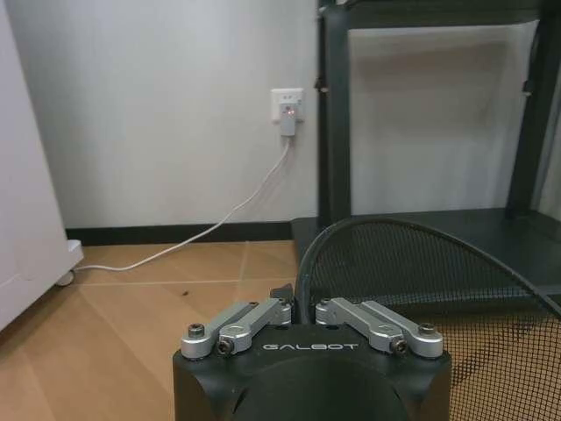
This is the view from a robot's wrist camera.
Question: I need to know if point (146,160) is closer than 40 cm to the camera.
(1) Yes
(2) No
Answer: (2) No

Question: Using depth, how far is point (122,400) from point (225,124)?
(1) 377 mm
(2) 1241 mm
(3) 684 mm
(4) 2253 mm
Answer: (3) 684 mm

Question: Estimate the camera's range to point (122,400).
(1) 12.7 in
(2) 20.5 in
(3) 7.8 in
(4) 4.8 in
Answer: (2) 20.5 in

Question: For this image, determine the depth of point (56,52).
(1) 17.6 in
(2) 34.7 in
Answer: (2) 34.7 in

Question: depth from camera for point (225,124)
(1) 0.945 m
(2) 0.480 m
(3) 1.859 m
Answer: (1) 0.945 m

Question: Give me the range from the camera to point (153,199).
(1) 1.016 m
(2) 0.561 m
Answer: (1) 1.016 m

